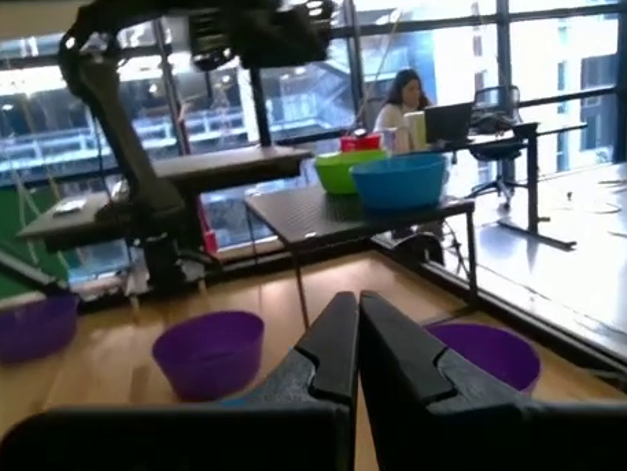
depth to point [390, 54]	12 feet
depth at point [109, 228]	4 feet
point [626, 308] depth	7 feet
